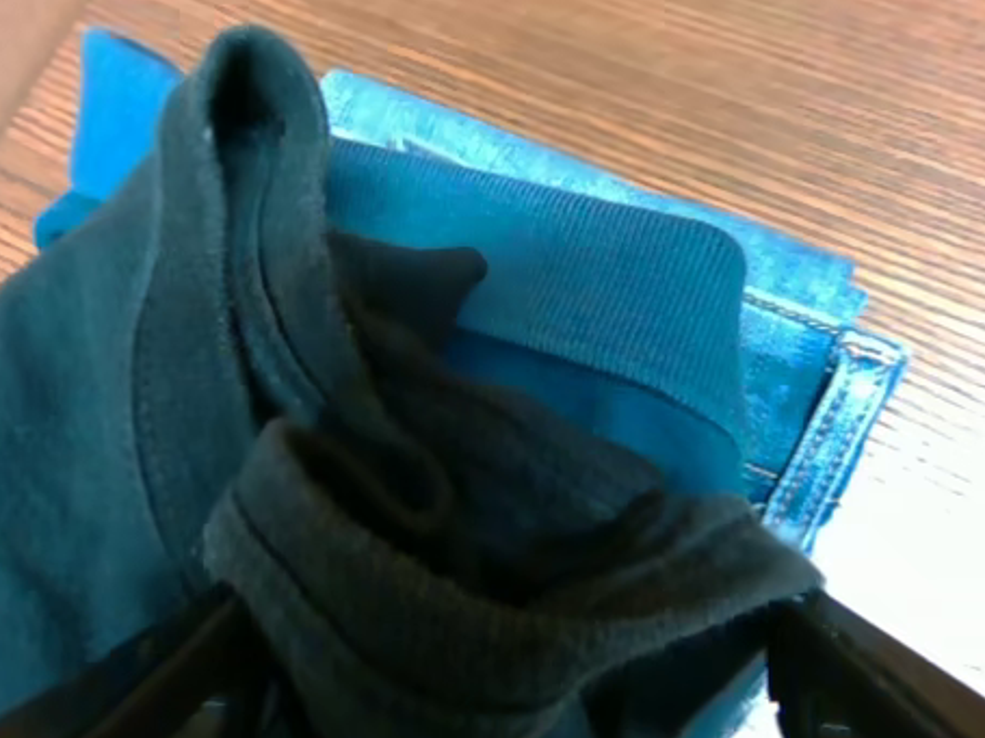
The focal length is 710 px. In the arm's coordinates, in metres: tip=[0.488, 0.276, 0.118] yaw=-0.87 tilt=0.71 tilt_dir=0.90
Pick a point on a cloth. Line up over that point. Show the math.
Cloth: pixel (195, 358)
Going straight down, the gripper lands at: (521, 609)
Error right in the image ≈ -0.041 m
Error up in the image ≈ 0.032 m
Image right, in the arm's axes = (cos(yaw), sin(yaw)) = (cos(-0.87), sin(-0.87)) = (0.645, -0.764)
Image up, in the arm's axes = (-sin(yaw), cos(yaw)) = (0.764, 0.645)
Move = error right × image right + error up × image up = -0.041 × (0.645, -0.764) + 0.032 × (0.764, 0.645) = (-0.002, 0.052) m
Target = tip + move = (0.488, 0.276) + (-0.002, 0.052) = (0.486, 0.328) m
Length of the move = √((-0.002)² + 0.052²) = 0.052 m
Lined up before the move (within 0.02 m)? 0.052 ≥ 0.02, so no
